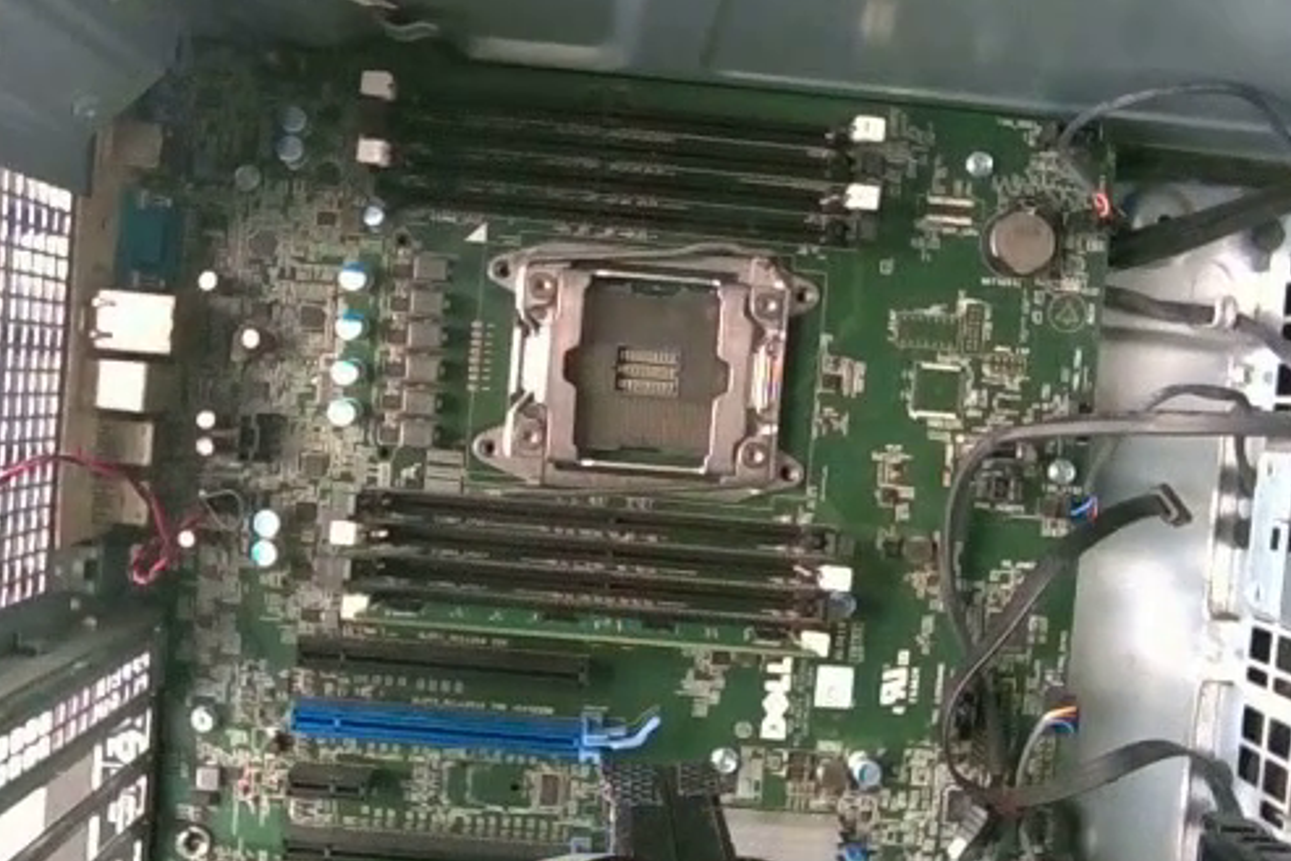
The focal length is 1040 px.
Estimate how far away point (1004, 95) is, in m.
0.318
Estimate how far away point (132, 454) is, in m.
0.313
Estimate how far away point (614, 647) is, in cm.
33.3
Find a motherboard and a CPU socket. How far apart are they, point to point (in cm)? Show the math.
Motherboard: pixel (582, 391), depth ≈ 32.7 cm
CPU socket: pixel (648, 351), depth ≈ 32.8 cm
Offset in the image plane ≈ 2.4 cm
Depth offset = 32.8 - 32.7 = 0.1 cm
Total distance = sqrt(offset in the image plane^2 + depth offset^2) = sqrt(2.4^2 + 0.1^2) = 2.4 cm
